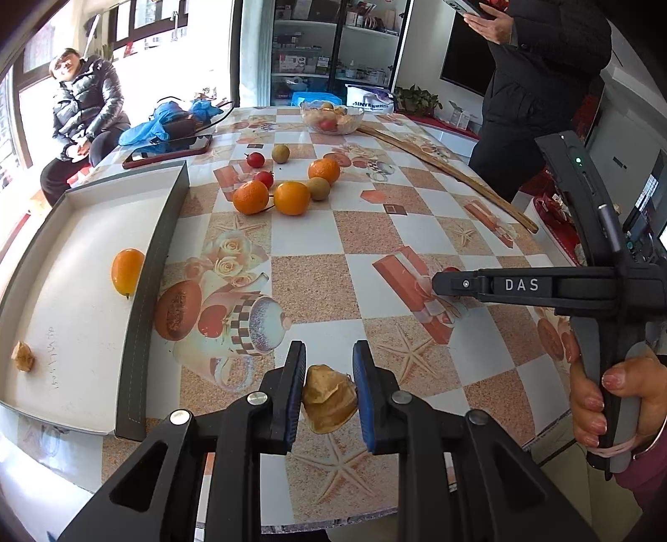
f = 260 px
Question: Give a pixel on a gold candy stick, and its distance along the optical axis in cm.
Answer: The camera can't see the gold candy stick from here.

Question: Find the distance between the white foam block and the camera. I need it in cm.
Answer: I can't answer that: there isn't a white foam block in the photo.

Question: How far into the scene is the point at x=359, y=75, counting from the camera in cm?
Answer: The point at x=359, y=75 sits about 154.4 centimeters away.

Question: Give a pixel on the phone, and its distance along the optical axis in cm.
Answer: x=166, y=151, 32.9 centimeters

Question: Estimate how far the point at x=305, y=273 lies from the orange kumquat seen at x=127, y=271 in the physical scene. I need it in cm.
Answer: Approximately 14.3 centimeters.

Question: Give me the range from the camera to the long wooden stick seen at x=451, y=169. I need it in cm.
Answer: It's roughly 39.2 centimeters from the lens.

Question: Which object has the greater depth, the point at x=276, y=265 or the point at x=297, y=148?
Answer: The point at x=297, y=148, I'd say.

